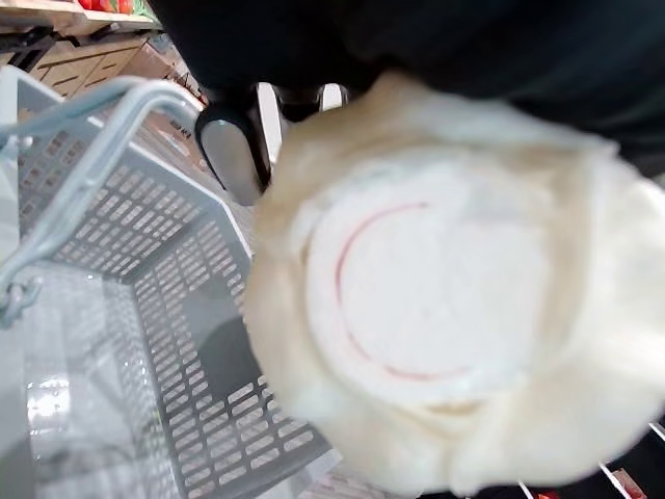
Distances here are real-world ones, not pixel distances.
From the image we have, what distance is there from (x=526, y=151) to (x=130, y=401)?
1.418 ft

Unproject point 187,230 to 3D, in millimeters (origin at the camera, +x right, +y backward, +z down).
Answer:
(-204, -417, -38)

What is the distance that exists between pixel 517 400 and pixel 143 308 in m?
0.459

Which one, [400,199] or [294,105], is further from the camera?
[294,105]

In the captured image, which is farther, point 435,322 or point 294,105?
point 294,105

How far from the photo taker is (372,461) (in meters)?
0.068

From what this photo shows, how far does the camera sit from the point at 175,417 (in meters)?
0.351

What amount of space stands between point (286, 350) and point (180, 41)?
74 millimetres

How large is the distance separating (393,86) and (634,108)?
0.041 metres

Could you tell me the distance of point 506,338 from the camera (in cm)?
6.1

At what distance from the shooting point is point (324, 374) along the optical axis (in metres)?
0.066

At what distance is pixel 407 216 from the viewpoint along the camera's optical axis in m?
0.061

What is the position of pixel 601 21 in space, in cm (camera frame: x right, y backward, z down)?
(3.5, -4.1, -3.2)

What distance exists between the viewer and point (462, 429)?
64 millimetres

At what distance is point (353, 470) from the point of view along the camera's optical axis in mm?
73

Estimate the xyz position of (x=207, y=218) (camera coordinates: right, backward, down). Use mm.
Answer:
(-174, -409, -53)

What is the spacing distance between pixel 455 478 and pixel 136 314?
0.453 m

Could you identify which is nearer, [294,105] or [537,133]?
[537,133]

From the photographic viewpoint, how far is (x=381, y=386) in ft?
0.207

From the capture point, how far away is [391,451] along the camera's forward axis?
6.6 centimetres

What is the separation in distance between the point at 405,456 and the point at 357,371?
0.068 ft
